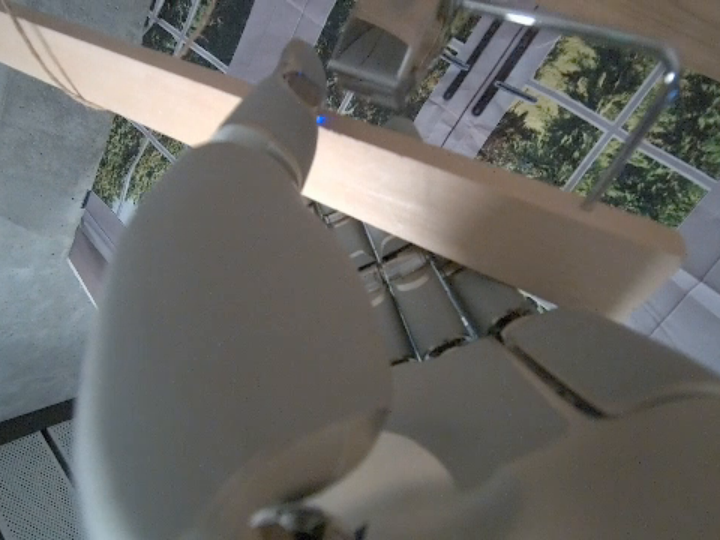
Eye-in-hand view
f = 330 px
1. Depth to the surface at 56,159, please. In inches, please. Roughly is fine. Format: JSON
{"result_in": 30}
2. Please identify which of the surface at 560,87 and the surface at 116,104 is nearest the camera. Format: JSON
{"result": "surface at 116,104"}
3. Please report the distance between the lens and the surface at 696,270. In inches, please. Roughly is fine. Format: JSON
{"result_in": 16}
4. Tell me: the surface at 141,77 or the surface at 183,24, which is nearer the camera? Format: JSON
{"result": "surface at 141,77"}
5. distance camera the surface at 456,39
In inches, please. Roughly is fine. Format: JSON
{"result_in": 19}
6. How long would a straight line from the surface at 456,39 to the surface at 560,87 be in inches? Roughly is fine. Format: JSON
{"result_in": 6}
